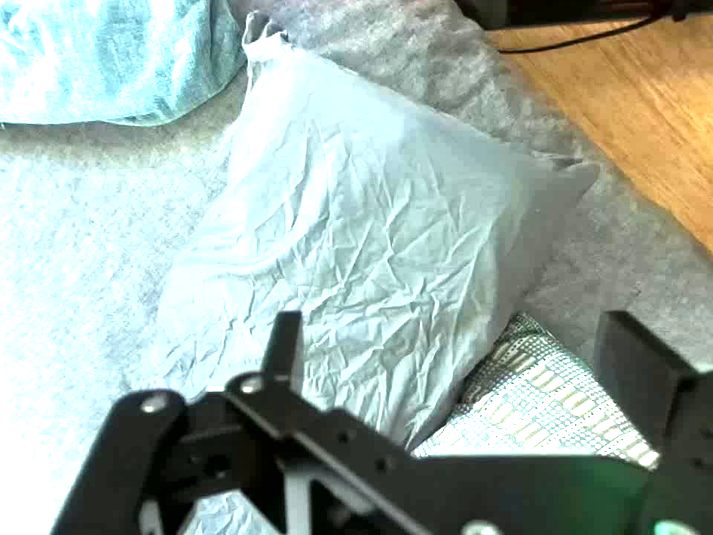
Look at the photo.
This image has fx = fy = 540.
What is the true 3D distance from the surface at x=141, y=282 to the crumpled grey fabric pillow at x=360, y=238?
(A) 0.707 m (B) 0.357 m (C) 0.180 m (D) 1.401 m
B
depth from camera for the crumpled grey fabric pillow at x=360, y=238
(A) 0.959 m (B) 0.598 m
B
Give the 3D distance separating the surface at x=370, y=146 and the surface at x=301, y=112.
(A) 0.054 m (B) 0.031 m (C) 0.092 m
C
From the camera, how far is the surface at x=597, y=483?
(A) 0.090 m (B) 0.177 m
A
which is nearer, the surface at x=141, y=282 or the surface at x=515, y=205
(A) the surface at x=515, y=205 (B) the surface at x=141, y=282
A
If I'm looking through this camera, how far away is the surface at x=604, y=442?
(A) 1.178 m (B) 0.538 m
B
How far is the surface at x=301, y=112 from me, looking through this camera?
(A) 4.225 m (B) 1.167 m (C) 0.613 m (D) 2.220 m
C
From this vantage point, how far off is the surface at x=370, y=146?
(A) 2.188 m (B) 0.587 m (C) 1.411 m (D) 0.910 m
B
